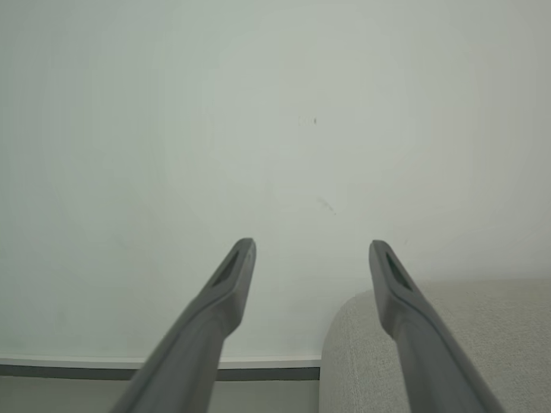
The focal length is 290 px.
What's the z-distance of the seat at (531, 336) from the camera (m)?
Its depth is about 0.265 meters.

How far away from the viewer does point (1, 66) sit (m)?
0.579 meters or so.

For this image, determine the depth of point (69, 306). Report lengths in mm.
It's about 712 millimeters away.

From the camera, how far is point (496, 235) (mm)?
Point (496, 235) sits about 517 millimeters away.

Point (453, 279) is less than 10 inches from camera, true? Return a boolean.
False

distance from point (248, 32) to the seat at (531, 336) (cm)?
Close to 57.8 centimeters.

